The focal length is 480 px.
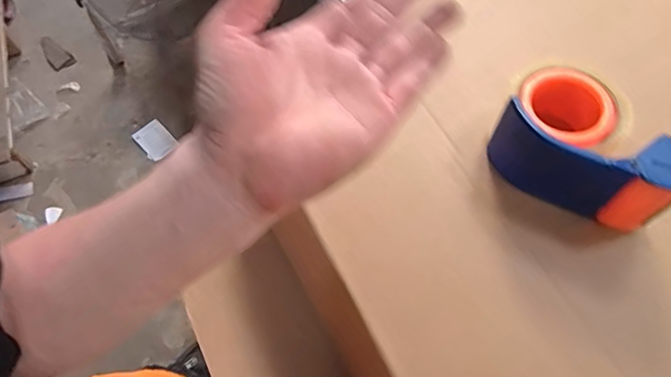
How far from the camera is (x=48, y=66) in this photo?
177.7 cm

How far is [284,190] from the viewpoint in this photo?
23.0 cm

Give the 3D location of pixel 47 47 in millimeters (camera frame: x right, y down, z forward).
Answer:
(-1074, -525, 1788)

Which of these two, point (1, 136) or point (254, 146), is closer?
point (254, 146)

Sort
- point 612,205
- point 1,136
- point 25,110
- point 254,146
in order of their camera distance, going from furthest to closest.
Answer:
point 25,110 > point 1,136 > point 612,205 > point 254,146

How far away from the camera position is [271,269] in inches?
22.31

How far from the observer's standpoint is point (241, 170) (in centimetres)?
22.4

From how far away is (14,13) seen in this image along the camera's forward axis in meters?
1.868

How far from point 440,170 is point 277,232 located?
21.7 centimetres

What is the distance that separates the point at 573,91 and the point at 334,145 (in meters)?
0.259

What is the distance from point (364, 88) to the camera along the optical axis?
256 millimetres

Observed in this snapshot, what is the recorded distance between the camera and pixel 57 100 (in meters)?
1.722

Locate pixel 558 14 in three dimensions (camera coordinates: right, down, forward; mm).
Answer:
(231, -180, 509)

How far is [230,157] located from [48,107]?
174.3 cm

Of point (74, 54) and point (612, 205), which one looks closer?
point (612, 205)

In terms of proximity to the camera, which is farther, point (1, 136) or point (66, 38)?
point (66, 38)

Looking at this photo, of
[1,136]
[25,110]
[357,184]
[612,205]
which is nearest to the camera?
[612,205]

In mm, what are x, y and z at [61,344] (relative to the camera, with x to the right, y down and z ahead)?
(-157, 90, 272)

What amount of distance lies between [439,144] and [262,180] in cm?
25.4

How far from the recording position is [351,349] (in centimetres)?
54.0

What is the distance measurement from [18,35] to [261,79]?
210.7 centimetres

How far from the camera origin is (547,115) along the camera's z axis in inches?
15.20

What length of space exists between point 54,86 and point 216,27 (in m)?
1.834
